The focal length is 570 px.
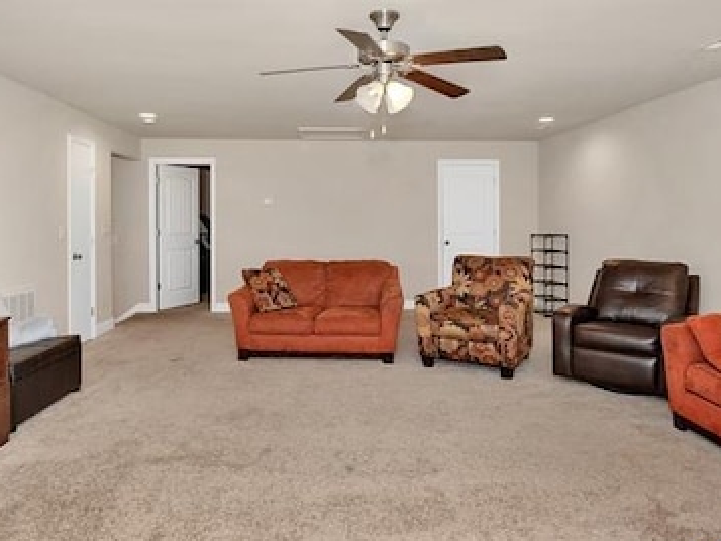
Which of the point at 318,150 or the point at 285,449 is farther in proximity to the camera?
the point at 318,150

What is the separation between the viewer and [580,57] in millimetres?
3861

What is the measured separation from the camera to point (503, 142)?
8.00 m

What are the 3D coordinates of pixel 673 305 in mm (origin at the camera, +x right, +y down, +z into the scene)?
(2390, 253, 4354)

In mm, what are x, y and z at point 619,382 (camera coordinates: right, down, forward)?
(1882, 798, 4204)

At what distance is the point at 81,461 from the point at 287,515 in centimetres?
128

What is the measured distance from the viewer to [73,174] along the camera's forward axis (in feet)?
18.2

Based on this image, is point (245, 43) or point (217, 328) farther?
point (217, 328)

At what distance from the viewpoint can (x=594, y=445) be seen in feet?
10.7

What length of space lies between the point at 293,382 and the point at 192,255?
4.64m

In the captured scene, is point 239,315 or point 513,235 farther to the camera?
point 513,235

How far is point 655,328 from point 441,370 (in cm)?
168

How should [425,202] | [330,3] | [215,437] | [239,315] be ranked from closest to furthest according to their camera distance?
[330,3]
[215,437]
[239,315]
[425,202]

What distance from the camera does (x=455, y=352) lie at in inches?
191

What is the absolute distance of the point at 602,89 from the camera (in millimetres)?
4855

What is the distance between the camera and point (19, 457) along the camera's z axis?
312cm

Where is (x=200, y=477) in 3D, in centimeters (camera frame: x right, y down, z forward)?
(-79, 100, 289)

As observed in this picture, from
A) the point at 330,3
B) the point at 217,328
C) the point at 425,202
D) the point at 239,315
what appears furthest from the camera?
the point at 425,202

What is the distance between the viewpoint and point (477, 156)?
798 centimetres

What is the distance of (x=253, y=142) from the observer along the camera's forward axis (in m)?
7.69

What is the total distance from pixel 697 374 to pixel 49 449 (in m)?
3.66

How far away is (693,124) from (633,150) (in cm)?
92

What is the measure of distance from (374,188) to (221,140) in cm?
222
